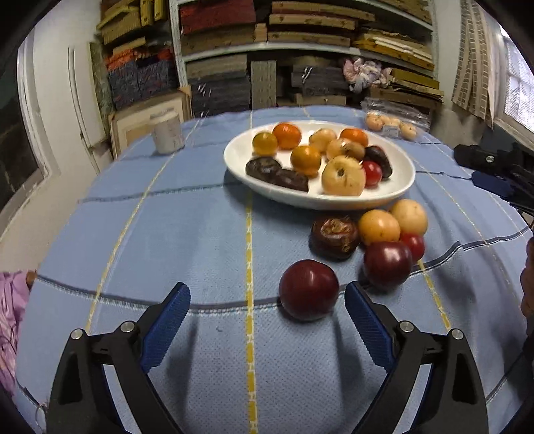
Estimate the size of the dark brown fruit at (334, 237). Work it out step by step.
Physical size: about 4.2 cm
Edge pixels: (309, 239), (359, 237)
Size in the image = sqrt((359 - 309)^2 + (239 - 237)^2) = 50 px
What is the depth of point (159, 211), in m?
0.230
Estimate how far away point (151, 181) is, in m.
0.289
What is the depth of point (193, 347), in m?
0.118
